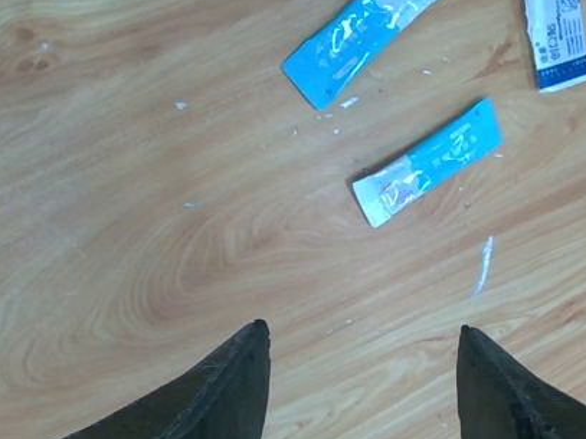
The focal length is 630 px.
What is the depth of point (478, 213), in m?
0.304
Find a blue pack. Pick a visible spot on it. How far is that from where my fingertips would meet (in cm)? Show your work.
Where the fingertips would meet: pixel (361, 339), depth ≈ 14.9 cm
Blue pack: pixel (336, 52), depth ≈ 25.8 cm
Ahead = object depth − fingertip depth = 25.8 − 14.9 = 10.9 cm
Right of the fingertips ≈ -1.1 cm
Down from the fingertips ≈ -10.6 cm
Straight-line distance = √(ahead² + right² + down²) = √(10.9² + (-1.1)² + (-10.6)²) = 15.2 cm
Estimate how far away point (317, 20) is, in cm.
25.6
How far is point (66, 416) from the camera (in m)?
0.264
